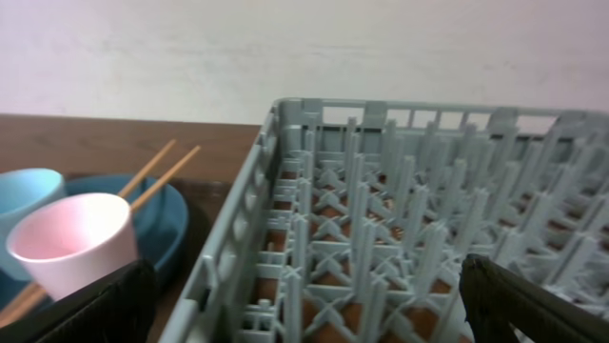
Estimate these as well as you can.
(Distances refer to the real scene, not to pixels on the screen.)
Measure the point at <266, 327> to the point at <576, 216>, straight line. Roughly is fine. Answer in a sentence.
The distance of the point at <266, 327> from the point at <576, 216> is about 40cm.
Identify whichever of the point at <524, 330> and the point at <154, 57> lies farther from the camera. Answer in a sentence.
Of the point at <524, 330> and the point at <154, 57>, the one farther from the camera is the point at <154, 57>.
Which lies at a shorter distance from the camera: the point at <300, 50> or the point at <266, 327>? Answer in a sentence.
Of the two, the point at <300, 50> and the point at <266, 327>, the one nearest the camera is the point at <266, 327>.
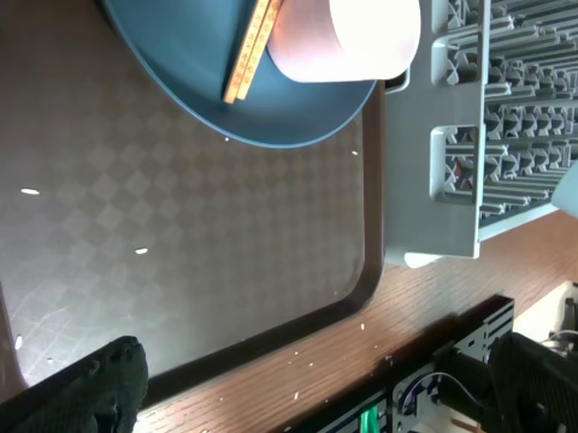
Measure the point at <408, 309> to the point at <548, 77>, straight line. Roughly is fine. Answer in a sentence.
The distance of the point at <408, 309> from the point at <548, 77> is about 40cm.
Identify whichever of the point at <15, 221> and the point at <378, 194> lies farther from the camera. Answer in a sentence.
Of the point at <15, 221> and the point at <378, 194>, the one farther from the camera is the point at <378, 194>.
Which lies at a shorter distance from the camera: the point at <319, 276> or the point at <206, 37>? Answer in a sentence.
Of the two, the point at <319, 276> and the point at <206, 37>, the one nearest the camera is the point at <206, 37>.
